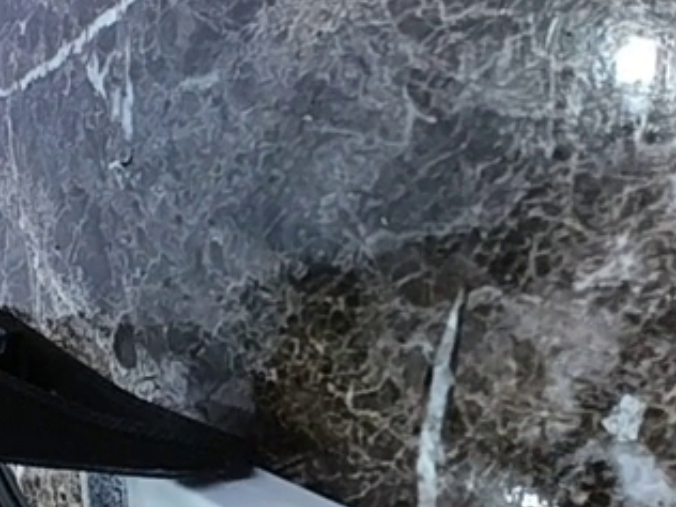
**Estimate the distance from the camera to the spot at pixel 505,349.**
10.0 centimeters.

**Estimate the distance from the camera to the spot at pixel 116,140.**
20.1 centimeters.

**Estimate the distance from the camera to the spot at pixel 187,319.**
17.2 centimeters.

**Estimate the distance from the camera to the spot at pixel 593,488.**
8.9 centimeters.

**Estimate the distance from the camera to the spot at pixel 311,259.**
13.4 centimeters.

